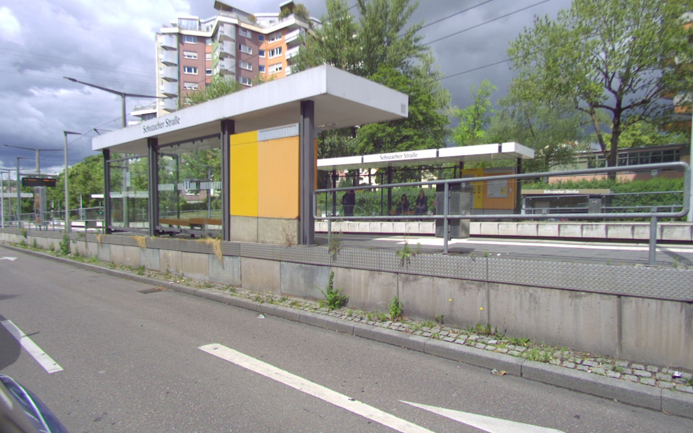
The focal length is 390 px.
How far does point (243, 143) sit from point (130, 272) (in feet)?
17.9

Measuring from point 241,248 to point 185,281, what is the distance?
199 centimetres

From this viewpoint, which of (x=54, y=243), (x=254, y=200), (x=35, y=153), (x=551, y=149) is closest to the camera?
(x=254, y=200)

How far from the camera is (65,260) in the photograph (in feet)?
44.8

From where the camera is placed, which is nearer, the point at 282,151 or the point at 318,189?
the point at 318,189

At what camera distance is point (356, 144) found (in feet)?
120

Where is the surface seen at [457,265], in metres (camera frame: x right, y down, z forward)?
(1.29, 0.55, 4.49)

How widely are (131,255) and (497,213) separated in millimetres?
10248

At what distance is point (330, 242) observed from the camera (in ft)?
22.7

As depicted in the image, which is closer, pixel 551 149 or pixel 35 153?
pixel 551 149

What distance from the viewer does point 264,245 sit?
688 centimetres

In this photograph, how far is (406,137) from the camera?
39148 mm

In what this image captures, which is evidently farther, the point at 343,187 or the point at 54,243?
the point at 54,243

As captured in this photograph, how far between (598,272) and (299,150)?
4.42m

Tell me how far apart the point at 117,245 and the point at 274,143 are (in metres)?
7.79

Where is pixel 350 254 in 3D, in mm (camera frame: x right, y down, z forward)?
(54, 534, 5575)

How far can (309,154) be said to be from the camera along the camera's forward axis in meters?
6.14

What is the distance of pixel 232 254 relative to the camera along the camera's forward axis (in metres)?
7.55

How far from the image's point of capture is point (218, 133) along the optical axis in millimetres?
9319

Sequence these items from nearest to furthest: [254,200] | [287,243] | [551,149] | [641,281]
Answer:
[641,281] < [287,243] < [254,200] < [551,149]

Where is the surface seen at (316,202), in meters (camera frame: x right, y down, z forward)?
(-0.48, -0.22, 6.17)

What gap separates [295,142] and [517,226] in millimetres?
8955

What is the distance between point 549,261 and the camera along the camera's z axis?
3.86 m
